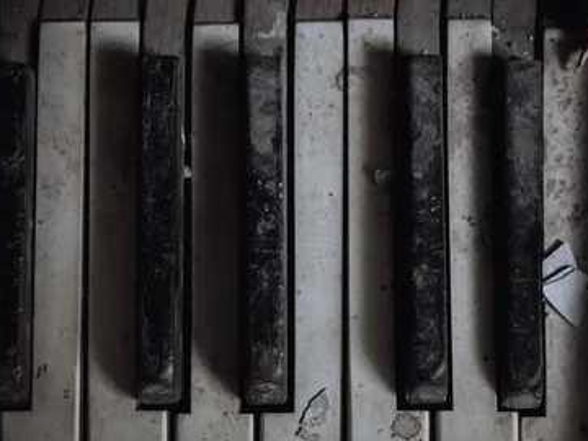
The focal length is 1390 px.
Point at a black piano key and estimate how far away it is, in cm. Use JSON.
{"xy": [265, 237], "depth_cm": 35.7}
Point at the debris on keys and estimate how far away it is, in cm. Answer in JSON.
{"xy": [567, 285], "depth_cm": 36.3}
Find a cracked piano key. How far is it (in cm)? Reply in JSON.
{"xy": [371, 353], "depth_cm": 36.2}
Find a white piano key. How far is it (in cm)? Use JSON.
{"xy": [476, 397], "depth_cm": 36.1}
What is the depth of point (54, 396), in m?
0.37
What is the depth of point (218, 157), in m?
0.37
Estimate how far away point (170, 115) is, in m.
0.36
